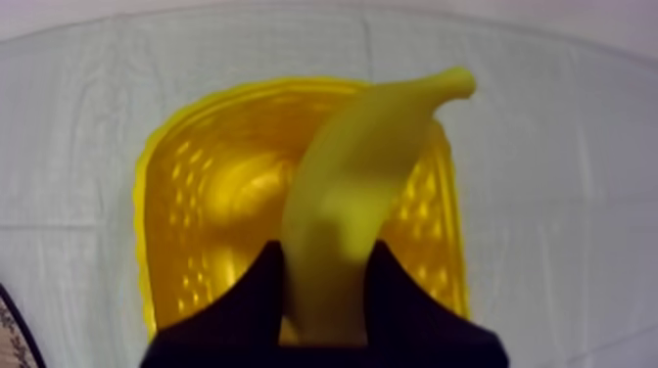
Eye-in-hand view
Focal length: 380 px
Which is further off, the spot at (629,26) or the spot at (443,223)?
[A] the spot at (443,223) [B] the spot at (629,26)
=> [B] the spot at (629,26)
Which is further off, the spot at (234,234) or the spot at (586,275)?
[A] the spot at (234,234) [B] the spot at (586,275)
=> [B] the spot at (586,275)
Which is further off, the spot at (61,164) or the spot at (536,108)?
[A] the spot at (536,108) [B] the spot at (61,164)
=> [A] the spot at (536,108)
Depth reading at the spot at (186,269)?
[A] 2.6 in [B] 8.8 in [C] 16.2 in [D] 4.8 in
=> [B] 8.8 in
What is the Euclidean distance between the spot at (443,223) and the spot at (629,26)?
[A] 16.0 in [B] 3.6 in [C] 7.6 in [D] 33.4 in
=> [A] 16.0 in
